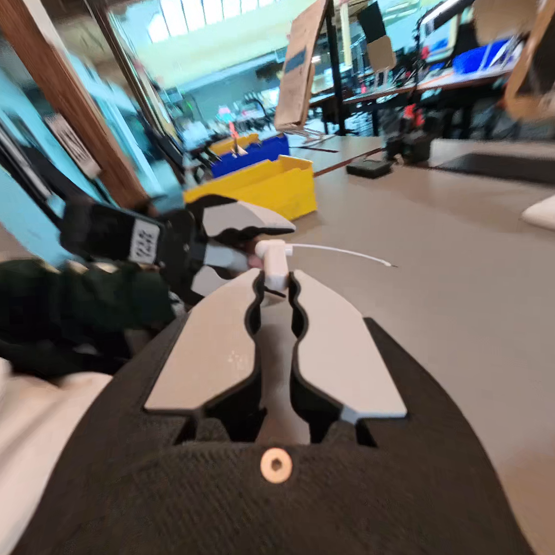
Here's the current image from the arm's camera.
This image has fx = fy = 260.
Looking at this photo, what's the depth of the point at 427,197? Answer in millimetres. 495 millimetres
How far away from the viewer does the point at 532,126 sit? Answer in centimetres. 269.7 centimetres
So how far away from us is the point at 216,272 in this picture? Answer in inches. 8.6 inches
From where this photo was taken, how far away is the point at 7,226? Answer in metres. 3.145 metres
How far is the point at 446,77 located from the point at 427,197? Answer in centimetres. 216.2 centimetres
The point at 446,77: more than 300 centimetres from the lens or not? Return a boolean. False
